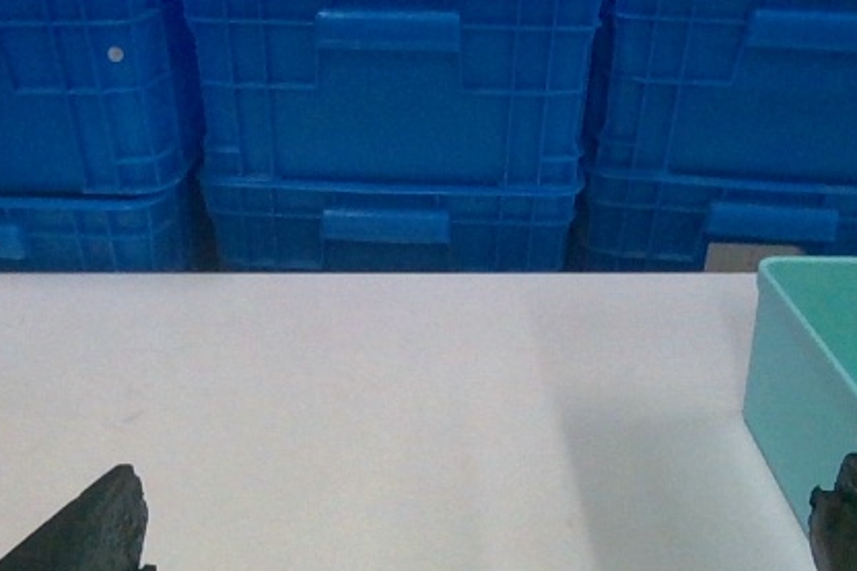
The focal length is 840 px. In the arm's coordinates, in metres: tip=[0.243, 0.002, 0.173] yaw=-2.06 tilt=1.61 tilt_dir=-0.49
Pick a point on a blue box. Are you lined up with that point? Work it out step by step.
Blue box: at (794, 370)
Going straight down, the gripper lands: below the image
Gap right in the image ≈ 0.181 m
Gap up in the image ≈ 0.271 m
Image right, in the arm's axes = (cos(yaw), sin(yaw)) = (cos(-2.06), sin(-2.06)) = (-0.470, -0.883)
Image up, in the arm's axes = (-sin(yaw), cos(yaw)) = (0.883, -0.470)
Move = gap right × image right + gap up × image up = 0.181 × (-0.470, -0.883) + 0.271 × (0.883, -0.470) = (0.154, -0.287) m
Goal = tip + move = (0.243, 0.002) + (0.154, -0.287) = (0.397, -0.285) m
Distance to move = √(0.154² + (-0.287)²) = 0.326 m
Lined up (within 0.02 m)? 0.326 ≥ 0.02, so no
